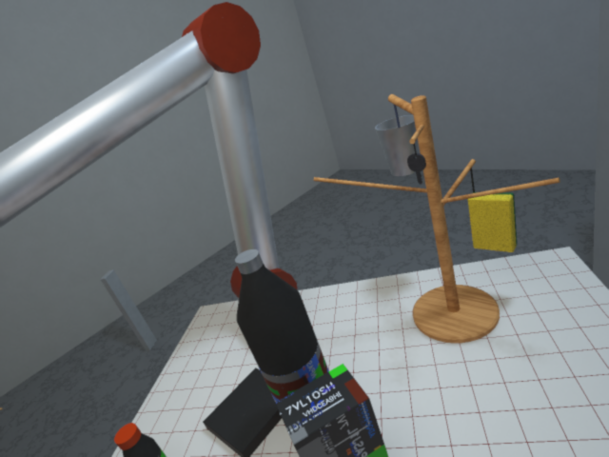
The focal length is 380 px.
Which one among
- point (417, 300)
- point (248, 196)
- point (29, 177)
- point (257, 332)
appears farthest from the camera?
point (417, 300)

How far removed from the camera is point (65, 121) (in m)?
0.532

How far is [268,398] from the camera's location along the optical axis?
635 mm

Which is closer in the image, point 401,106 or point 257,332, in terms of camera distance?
point 257,332

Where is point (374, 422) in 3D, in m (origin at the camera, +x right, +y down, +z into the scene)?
(0.079, 0.220, 0.432)

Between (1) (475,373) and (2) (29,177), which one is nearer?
(2) (29,177)

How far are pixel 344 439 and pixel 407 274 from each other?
486 mm

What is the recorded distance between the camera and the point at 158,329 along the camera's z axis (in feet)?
8.541

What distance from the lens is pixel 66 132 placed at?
528 mm

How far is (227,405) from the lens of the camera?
648 mm

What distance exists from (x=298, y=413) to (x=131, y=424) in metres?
0.254

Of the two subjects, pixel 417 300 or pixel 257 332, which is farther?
pixel 417 300

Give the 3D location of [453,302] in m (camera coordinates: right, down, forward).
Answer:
(0.265, 0.131, 0.679)

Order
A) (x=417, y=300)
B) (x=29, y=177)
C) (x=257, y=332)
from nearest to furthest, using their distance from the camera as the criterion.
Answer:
1. (x=257, y=332)
2. (x=29, y=177)
3. (x=417, y=300)

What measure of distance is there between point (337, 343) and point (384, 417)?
18.4 centimetres

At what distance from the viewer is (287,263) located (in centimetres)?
288.0

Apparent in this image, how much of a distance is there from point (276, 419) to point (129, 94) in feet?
1.788

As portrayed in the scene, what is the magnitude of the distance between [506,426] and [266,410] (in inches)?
13.66

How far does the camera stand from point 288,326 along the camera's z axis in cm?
46.2

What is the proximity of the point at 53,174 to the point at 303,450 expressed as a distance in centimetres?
48.5

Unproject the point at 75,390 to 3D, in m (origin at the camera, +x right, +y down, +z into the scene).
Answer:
(-1.373, 0.973, 2.286)

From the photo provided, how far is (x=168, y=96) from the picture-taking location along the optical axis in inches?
23.24

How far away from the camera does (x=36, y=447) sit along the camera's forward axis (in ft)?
6.465
